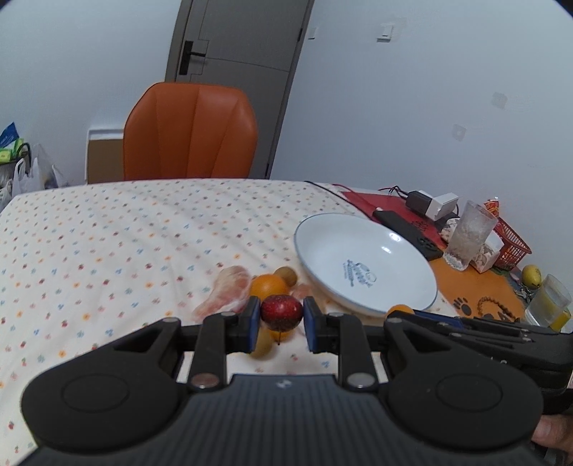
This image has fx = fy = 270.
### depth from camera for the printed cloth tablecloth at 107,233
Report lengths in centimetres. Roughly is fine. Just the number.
31

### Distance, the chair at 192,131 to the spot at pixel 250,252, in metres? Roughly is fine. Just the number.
0.74

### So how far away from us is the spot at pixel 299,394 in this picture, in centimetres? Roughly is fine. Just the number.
5

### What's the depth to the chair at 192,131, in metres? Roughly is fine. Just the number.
0.89

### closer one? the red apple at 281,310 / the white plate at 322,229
red apple

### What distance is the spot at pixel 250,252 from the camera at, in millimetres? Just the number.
351

